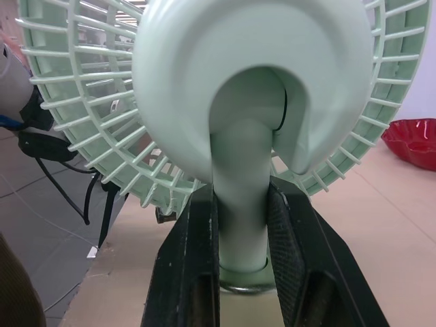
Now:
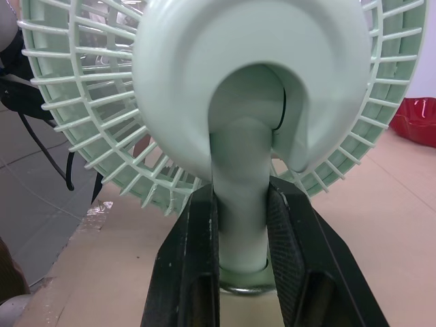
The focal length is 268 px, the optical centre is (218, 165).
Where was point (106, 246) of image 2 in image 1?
[115, 293]
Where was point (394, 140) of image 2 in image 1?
[397, 164]
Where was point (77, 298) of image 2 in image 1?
out of view
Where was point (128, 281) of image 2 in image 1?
out of view
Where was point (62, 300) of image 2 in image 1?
out of view
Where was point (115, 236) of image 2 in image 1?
[123, 282]
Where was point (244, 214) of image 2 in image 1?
moved
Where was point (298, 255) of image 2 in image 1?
on the gripper
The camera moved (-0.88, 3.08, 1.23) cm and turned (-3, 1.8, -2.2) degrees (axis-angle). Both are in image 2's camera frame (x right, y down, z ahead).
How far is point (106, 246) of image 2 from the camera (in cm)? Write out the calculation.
In image 1: (115, 293)
Lens distortion: small
With the camera's turn undone = (115, 293) rotated by (3, -1.8, 2.2) degrees = (103, 274)
Shift in y = 274 − 246 = 28 px
Pixels from centre = 274 − 165 = 109 px
Depth = (focal length × move down − pixels from centre × move ahead) ÷ shift = (268 × 3.08 − 109 × 1.23) ÷ 28 = (825.44 − 134.07) ÷ 28 = 691.37 ÷ 28 = 24.7 cm
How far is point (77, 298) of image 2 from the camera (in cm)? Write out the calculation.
In image 1: out of view, so can't triangulate
Estimated depth ≈ 19.7 cm
